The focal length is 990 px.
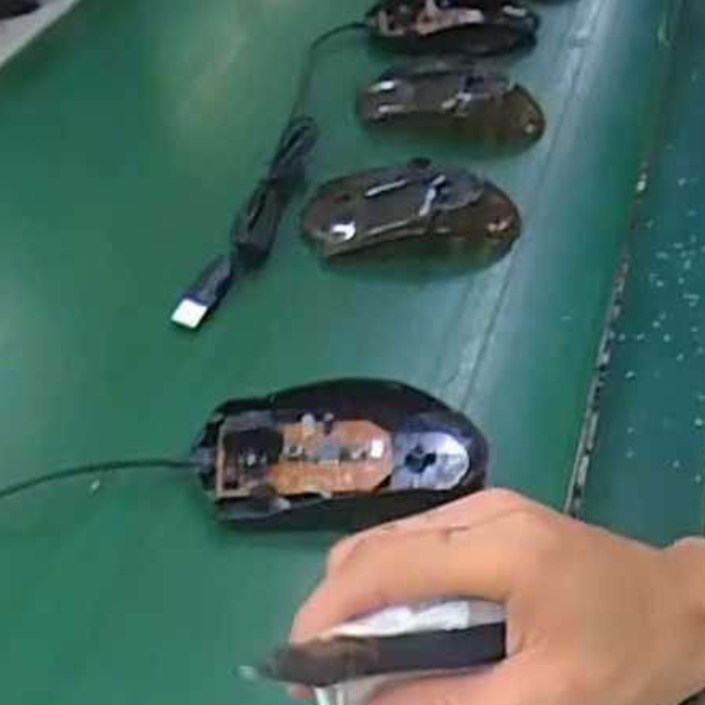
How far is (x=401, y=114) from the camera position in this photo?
1.824 ft

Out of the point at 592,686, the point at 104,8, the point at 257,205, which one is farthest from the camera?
the point at 104,8

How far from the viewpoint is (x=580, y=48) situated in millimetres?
627

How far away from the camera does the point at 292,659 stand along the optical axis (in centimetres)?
26.1

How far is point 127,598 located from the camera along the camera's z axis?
0.37m

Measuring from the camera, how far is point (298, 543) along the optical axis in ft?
1.23

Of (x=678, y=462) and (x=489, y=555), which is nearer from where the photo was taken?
(x=489, y=555)

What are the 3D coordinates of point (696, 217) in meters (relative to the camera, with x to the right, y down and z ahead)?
(0.184, -0.072, 0.518)

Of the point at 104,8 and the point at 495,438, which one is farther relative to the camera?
the point at 104,8

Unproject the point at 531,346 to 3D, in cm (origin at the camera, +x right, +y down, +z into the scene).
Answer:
(8.3, -0.3, 45.1)

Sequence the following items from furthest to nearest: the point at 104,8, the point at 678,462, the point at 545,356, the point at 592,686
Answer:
the point at 104,8, the point at 545,356, the point at 678,462, the point at 592,686

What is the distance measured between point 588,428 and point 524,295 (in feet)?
0.25

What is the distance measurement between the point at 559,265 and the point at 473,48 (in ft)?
0.62

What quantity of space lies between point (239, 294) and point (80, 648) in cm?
18.7

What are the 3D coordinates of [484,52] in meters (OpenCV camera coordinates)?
(0.082, -0.187, 0.608)

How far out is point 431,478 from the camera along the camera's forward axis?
0.40 m

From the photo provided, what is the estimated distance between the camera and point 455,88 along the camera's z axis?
0.56 m

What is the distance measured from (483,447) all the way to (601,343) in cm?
9.6

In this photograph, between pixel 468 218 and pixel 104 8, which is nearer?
pixel 468 218

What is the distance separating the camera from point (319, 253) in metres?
0.49

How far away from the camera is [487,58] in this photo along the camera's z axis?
1.973ft

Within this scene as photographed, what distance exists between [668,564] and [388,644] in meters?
0.10

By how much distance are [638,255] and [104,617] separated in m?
0.31
